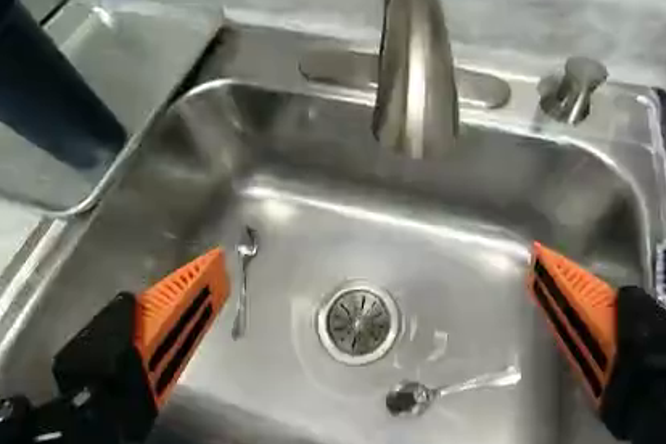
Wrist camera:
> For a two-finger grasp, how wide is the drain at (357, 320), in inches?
That'd be about 4.3 in.
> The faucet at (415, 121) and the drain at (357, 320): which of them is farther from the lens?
the drain
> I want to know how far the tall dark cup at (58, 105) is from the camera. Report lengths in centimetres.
Its depth is about 35.0 cm.
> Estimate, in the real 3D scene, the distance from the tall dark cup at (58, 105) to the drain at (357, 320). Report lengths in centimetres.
43.2 cm
